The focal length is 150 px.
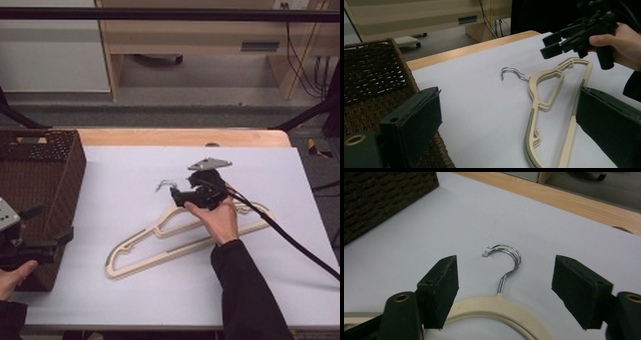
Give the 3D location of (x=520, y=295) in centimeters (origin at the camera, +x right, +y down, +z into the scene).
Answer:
(3.5, 4.9, 19.2)

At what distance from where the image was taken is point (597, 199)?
1.258m

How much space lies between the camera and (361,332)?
61 mm

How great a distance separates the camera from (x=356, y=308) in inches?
7.44

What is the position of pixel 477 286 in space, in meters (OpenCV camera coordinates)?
(-0.019, 0.041, 0.200)

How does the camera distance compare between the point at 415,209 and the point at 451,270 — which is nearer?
the point at 451,270

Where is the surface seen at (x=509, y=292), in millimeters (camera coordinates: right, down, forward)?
(22, 47, 194)

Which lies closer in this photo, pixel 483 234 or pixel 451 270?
pixel 451 270

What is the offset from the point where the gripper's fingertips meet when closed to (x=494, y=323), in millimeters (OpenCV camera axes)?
(-7, 70, 61)

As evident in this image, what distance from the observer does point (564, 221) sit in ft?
0.870

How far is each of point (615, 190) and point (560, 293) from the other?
1.703 metres

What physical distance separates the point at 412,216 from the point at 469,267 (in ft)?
0.543

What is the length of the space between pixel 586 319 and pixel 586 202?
331 millimetres

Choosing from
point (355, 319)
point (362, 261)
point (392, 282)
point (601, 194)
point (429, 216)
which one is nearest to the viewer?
point (355, 319)

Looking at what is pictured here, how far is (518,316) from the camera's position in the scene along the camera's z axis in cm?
17.4

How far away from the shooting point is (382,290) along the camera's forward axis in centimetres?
20.2

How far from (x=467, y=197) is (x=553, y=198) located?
189mm

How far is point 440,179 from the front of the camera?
36.7 cm

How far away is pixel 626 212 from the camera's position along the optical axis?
0.989ft

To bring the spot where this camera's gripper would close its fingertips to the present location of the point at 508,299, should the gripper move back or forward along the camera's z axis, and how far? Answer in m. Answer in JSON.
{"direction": "forward", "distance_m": 0.076}

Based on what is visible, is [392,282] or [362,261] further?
[362,261]

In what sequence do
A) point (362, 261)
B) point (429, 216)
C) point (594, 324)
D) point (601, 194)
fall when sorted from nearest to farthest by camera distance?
point (594, 324) → point (362, 261) → point (429, 216) → point (601, 194)

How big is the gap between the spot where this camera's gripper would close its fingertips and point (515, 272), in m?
0.103

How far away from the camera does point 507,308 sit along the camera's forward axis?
0.592 ft

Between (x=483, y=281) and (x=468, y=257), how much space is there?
0.047 m

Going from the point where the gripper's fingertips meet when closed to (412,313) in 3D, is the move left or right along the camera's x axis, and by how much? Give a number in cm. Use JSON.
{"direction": "left", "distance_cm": 4.0}

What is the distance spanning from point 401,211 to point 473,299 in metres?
0.241
